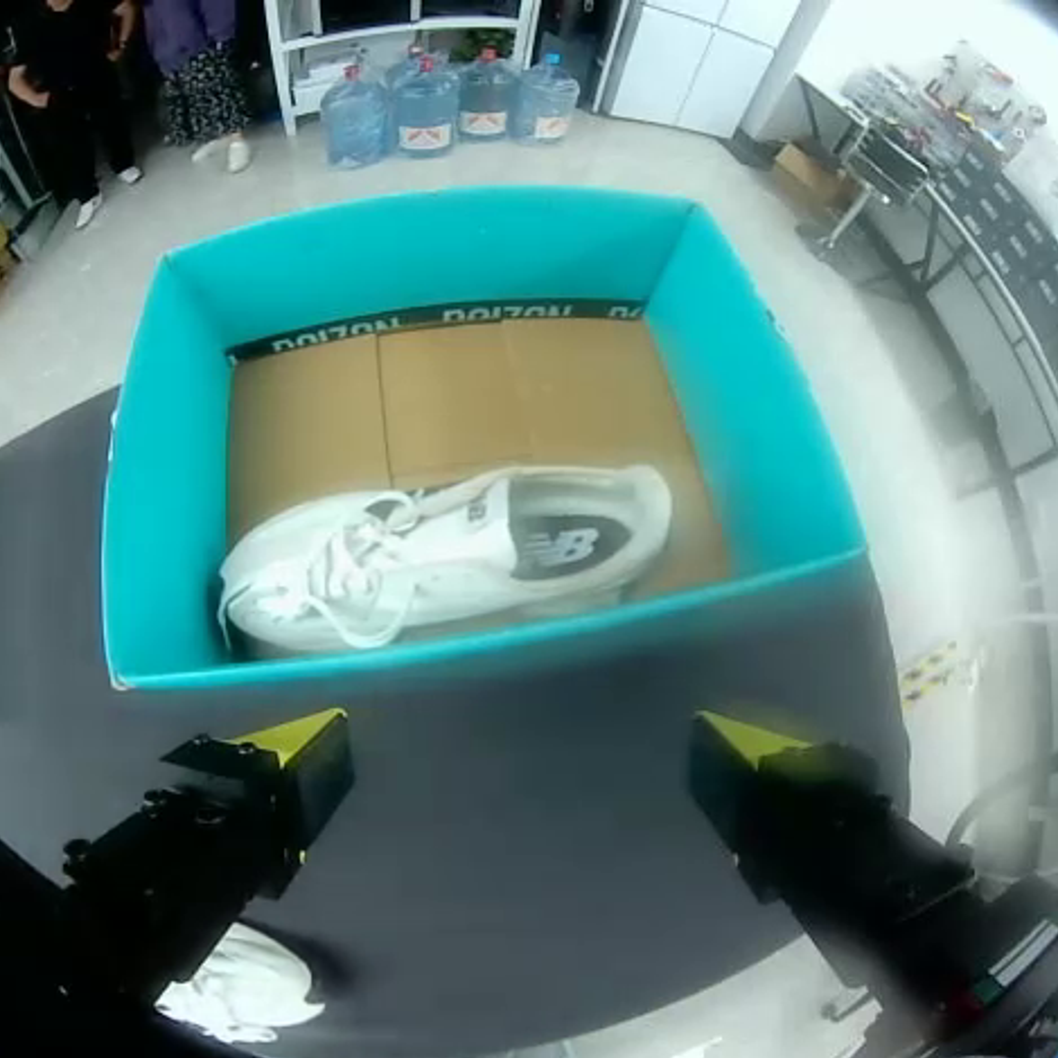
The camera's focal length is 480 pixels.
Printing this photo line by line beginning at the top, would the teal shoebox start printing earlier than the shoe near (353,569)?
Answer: Yes
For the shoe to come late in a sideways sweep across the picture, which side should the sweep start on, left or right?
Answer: Right
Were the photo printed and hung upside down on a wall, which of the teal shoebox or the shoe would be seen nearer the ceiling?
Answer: The shoe
